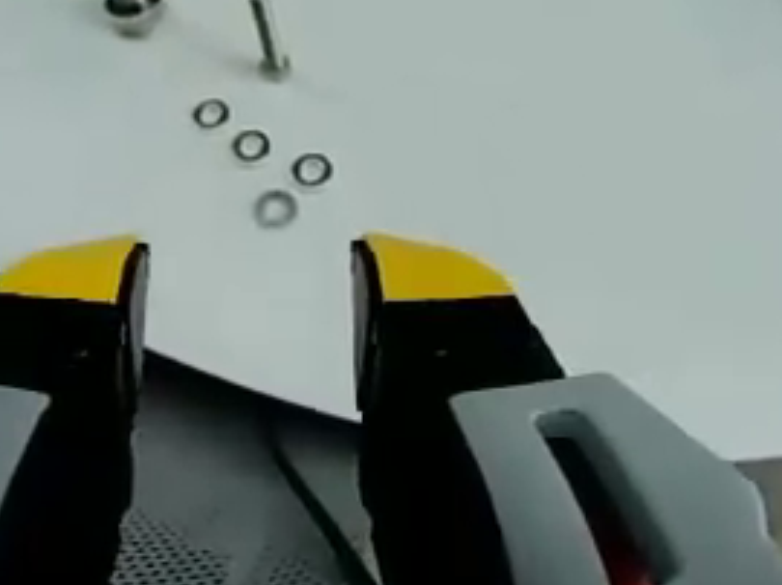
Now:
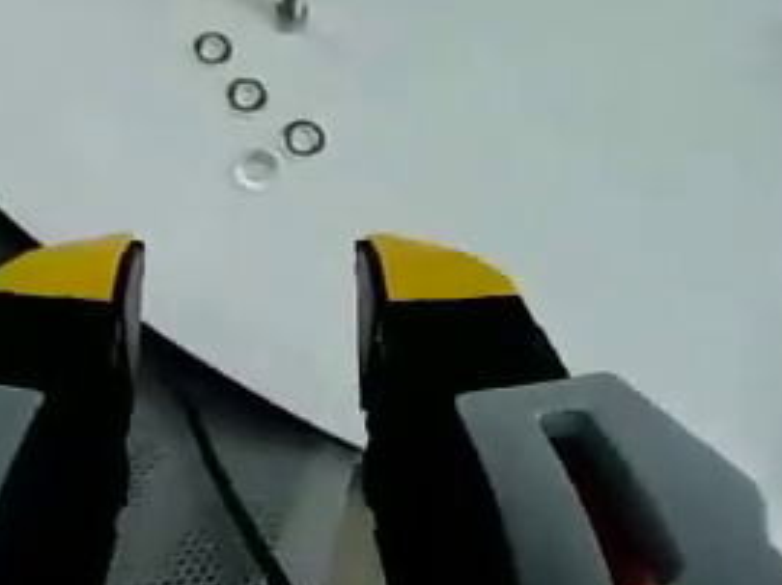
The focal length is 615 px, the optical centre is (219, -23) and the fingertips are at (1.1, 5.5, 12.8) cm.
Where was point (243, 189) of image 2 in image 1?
[263, 229]
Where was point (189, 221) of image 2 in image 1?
[216, 267]
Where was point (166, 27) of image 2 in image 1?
[163, 105]
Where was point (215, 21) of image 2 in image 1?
[209, 90]
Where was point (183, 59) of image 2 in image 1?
[185, 129]
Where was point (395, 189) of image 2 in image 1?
[407, 194]
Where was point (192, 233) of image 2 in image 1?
[220, 277]
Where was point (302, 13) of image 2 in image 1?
[284, 61]
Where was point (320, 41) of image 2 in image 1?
[309, 84]
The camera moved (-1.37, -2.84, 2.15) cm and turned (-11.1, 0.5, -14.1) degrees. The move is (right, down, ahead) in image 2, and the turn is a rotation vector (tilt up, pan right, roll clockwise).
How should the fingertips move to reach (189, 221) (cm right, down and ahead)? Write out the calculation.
Same point in image 1: (216, 267)
Lens distortion: too large to triangulate
Estimated depth ~ 24.7 cm
Right of the camera ~ -1.3 cm
Down from the camera ~ 10.4 cm
From the fingertips = (right, down, depth) - fingertips = (-1.3, 10.4, 24.7) - (1.1, 5.5, 12.8) = (-2.4, 4.9, 11.9) cm
Between the fingers? no
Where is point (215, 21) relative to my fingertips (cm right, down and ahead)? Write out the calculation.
Same point in image 1: (209, 90)
Lens distortion: small
Without the rotation = (209, 90) rotated by (11.1, -0.5, 14.1) degrees = (192, -36)
Parallax in y = -36 - 21 = -57 px
Pixels from centre = -36 - (-23) = -13 px
Depth = (focal length * move down - pixels from centre * move ahead) / parallax = (615 * (-2.84) - (-13) * 2.15) / (-57) = (-1746.6 - (-27.95)) / (-57) = -1718.65 / (-57) = 30.2 cm
Right of the camera = (x - centre x) * depth / focal length = (215 - 219) * 30.2 / 615 = -0.2 cm
Down from the camera = (y - centre y) * depth / focal length = (21 - (-23)) * 30.2 / 615 = 2.2 cm
From the fingertips = (right, down, depth) - fingertips = (-0.2, 2.2, 30.2) - (1.1, 5.5, 12.8) = (-1.3, -3.3, 17.4) cm
Between the fingers? no
